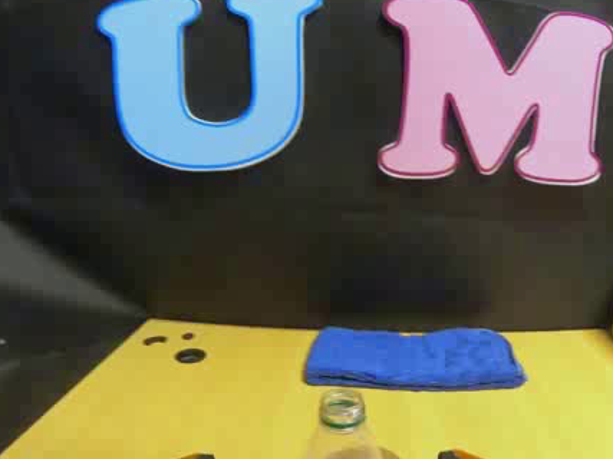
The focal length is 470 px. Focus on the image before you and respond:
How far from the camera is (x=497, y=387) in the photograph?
0.608m

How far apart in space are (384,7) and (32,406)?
36.34 inches

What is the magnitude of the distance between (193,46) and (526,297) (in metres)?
0.706

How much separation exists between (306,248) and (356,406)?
1.534 feet

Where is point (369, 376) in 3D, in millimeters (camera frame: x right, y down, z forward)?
(88, 239, 633)

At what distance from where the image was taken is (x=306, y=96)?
2.092ft

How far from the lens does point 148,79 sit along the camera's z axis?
63.1 centimetres

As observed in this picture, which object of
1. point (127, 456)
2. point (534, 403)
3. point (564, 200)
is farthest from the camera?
point (564, 200)

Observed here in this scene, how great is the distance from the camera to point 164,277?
30.01 inches

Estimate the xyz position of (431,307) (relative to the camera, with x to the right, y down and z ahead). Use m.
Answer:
(0.208, 0.148, 0.749)

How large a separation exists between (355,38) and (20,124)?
1.852ft

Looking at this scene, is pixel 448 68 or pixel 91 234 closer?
pixel 448 68

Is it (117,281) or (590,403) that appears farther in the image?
(117,281)

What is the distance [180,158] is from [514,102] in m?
0.505

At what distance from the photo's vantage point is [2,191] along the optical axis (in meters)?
0.699

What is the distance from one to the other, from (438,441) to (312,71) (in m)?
0.583

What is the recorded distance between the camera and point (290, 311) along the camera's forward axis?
0.771 metres

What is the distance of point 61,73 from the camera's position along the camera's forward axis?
2.077 ft

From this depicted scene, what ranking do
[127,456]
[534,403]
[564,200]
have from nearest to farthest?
[127,456] < [534,403] < [564,200]

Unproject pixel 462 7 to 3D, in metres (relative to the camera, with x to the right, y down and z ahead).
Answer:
(0.215, -0.364, 0.567)

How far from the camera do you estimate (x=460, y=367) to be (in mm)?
634

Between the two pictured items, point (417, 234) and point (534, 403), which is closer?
point (534, 403)

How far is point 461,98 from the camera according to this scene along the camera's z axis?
2.034ft
